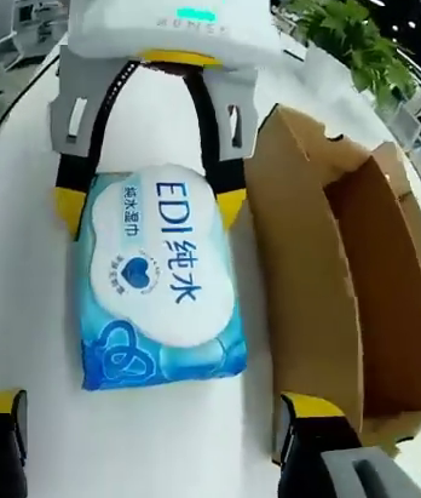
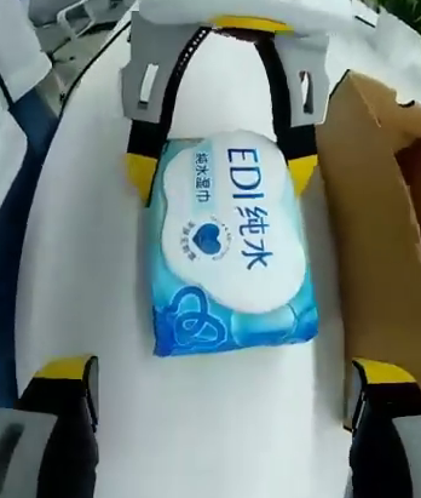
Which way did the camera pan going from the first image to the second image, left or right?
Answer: left
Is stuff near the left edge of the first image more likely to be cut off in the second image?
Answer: no
